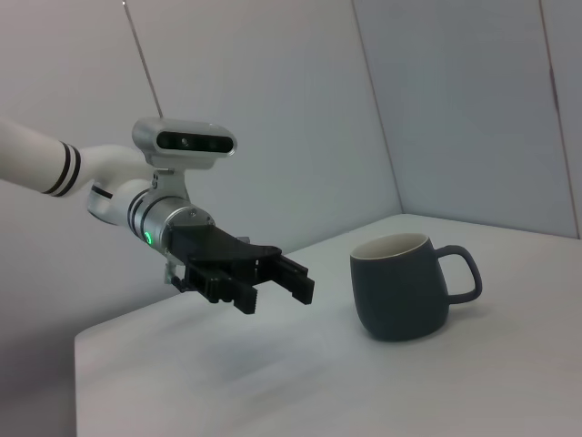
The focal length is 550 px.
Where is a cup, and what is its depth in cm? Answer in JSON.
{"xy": [401, 295], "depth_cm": 52.3}
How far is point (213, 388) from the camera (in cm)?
54.3
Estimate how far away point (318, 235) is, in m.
0.992
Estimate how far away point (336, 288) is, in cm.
72.8
